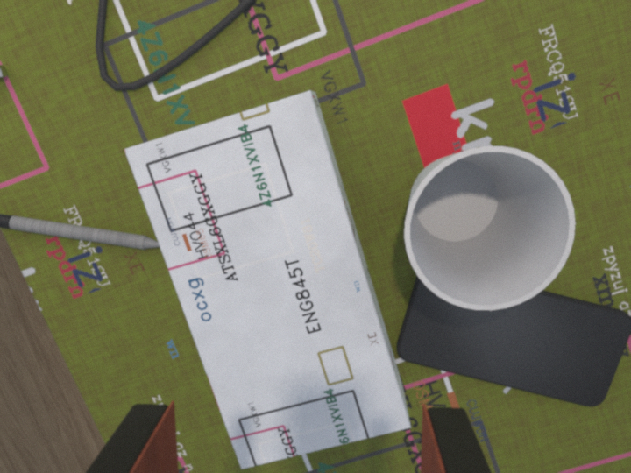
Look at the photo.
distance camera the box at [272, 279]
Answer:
Around 380 mm.
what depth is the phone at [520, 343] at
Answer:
About 435 mm.
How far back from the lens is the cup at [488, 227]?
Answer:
The camera is 420 mm from the cup at [488, 227].
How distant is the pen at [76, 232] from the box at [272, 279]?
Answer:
My estimate is 158 mm.
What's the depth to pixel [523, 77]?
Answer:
403 mm.
